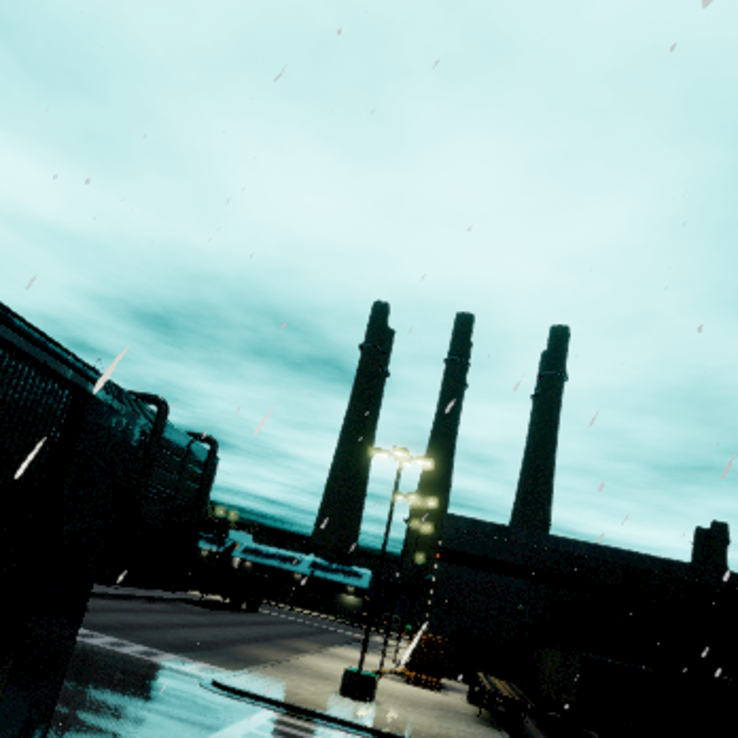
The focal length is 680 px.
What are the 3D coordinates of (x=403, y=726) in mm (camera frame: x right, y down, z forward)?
(1079, 12417, 22988)

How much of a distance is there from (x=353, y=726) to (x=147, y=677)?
271 inches

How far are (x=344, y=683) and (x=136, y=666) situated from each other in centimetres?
823

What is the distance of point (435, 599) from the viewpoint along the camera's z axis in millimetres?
47134

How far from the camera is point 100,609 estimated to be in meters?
37.1

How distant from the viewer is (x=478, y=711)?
32.3m

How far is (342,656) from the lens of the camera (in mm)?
42709

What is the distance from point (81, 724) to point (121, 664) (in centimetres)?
868

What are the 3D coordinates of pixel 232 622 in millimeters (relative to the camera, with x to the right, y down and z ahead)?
(-10775, 19871, 50753)

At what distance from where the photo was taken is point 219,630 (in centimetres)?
4201

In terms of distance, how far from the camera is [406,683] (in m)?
36.1

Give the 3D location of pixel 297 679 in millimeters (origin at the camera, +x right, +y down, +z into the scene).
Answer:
(-3089, 13118, 27564)

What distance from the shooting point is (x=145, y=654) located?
25.8 metres

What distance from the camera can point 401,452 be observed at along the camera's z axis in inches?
1091

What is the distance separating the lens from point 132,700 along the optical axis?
57.9 ft
